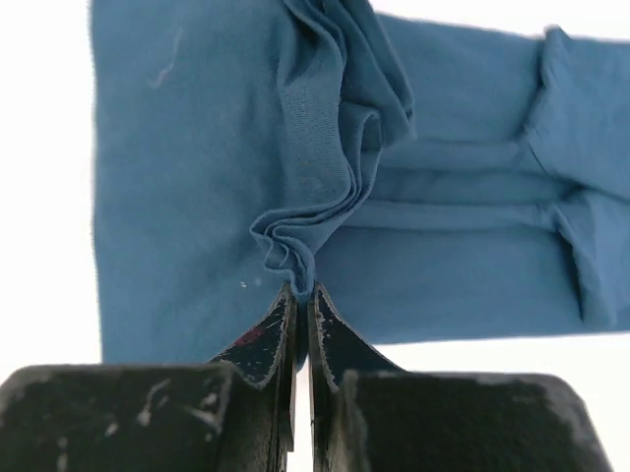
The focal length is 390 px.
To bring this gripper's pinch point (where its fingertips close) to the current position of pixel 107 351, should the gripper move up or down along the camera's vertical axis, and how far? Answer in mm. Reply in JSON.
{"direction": "down", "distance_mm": 36}

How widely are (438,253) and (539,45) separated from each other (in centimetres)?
16.2

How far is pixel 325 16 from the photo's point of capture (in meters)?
0.136

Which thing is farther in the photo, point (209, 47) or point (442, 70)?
point (442, 70)

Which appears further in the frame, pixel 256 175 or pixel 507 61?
pixel 507 61

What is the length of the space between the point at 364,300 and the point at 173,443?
0.214 metres

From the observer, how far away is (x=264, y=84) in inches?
6.24

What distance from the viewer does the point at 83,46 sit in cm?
20.0

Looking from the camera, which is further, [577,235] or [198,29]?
[577,235]

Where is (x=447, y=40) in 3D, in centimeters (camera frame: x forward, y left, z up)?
(24.3, -8.4, 12.6)

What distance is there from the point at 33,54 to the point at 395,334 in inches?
9.95

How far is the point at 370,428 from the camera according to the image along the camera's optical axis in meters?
0.031

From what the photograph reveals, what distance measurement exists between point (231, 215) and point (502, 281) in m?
0.193

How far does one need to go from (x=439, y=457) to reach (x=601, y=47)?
34.7 centimetres

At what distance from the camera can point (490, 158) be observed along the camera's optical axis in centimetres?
25.1

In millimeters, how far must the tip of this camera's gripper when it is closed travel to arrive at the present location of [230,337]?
48

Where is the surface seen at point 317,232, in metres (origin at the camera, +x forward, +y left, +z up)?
(0.144, -0.001, 0.003)

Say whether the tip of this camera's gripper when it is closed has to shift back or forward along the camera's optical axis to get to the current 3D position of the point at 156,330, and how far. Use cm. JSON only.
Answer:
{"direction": "forward", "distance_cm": 3.5}

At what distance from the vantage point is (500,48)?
0.256 meters

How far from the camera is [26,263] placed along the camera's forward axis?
19.3 centimetres

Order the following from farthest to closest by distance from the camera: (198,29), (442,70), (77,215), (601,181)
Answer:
(601,181) > (442,70) > (77,215) > (198,29)

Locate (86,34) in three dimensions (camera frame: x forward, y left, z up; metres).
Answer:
(0.201, 0.121, 0.108)

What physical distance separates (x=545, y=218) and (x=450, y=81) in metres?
0.118

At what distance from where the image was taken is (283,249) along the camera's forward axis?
0.456 ft

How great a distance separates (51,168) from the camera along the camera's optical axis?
196 millimetres

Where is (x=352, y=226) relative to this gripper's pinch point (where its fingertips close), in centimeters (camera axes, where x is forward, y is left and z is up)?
(8.7, -2.7, 2.8)

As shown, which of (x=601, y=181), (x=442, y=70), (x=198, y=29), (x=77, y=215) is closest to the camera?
(x=198, y=29)
